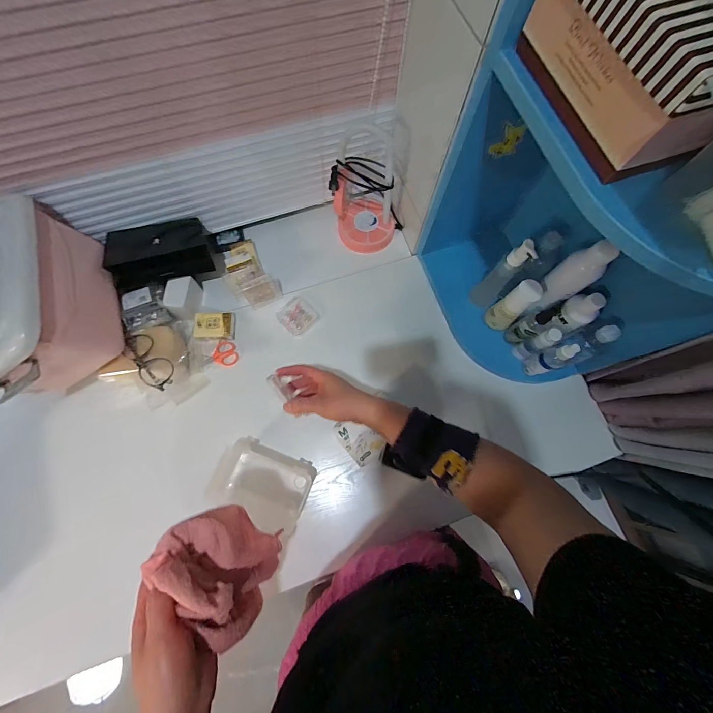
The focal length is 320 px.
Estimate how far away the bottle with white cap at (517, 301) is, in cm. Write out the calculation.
Edges: (488, 327), (539, 283)
True span ≈ 13.2 cm
Apparent span = √((539 - 488)² + (327 - 283)²) = 67 px
Depth = focal length × true span / apparent span = 320 × 13.2 / 67 = 63.0 cm
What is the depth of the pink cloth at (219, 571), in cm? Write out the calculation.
Edges: (277, 534), (187, 626)
True span ≈ 13.6 cm
Apparent span = √((277 - 187)² + (626 - 534)²) = 129 px
Depth = focal length × true span / apparent span = 320 × 13.6 / 129 = 33.7 cm
